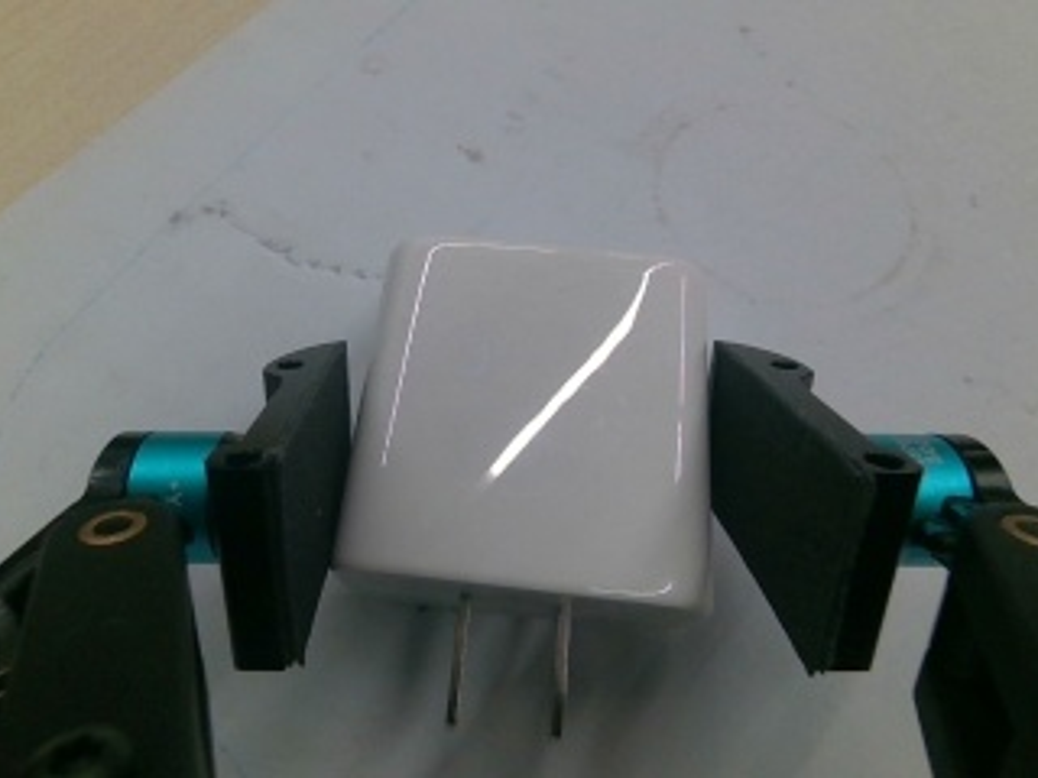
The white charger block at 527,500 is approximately 0.042 m in width.
